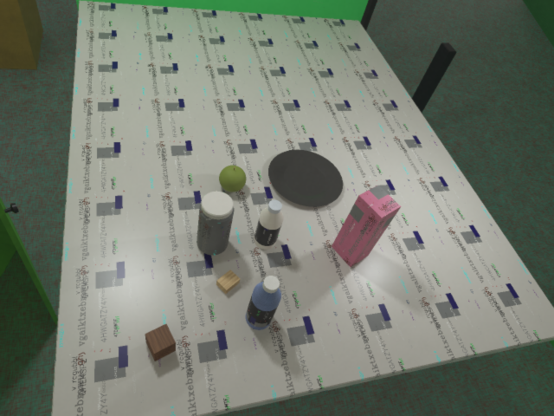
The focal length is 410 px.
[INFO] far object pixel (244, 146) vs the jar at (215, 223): pixel (244, 146)
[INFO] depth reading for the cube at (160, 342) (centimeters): 78.1
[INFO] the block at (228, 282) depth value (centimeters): 91.5
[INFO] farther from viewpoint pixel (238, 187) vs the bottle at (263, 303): pixel (238, 187)
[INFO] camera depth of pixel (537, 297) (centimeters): 108.4
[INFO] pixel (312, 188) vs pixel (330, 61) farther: pixel (330, 61)
